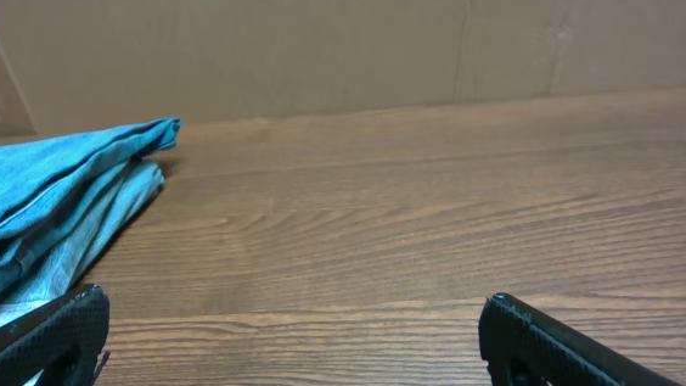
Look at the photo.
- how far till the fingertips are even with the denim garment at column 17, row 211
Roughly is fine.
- ~0.17 metres
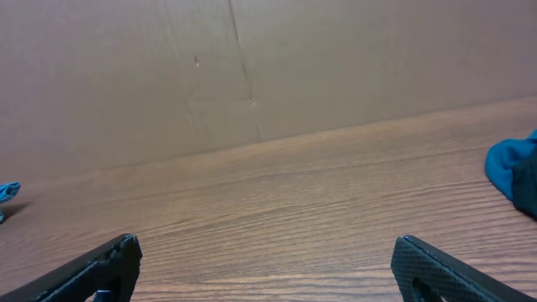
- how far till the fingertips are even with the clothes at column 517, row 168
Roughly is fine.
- ~0.22 metres
